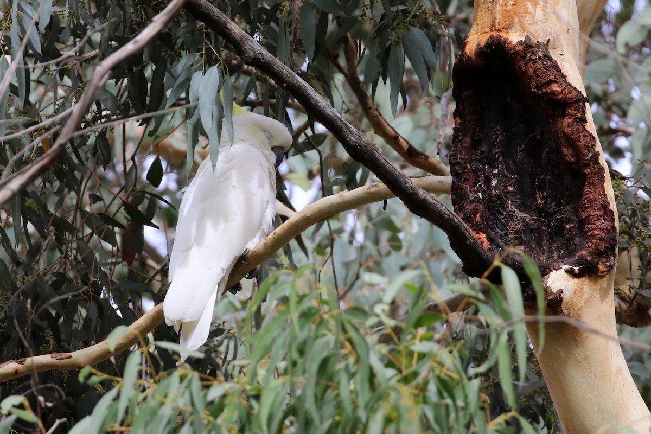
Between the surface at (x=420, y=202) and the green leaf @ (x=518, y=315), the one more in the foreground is the green leaf @ (x=518, y=315).
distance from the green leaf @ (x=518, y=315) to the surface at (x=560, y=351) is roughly 0.5 meters
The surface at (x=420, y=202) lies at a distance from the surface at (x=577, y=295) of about 0.4 meters.
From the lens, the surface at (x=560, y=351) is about 2.1 meters away.
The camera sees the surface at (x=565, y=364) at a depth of 2.1 meters.
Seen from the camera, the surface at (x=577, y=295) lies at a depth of 2.0 meters.
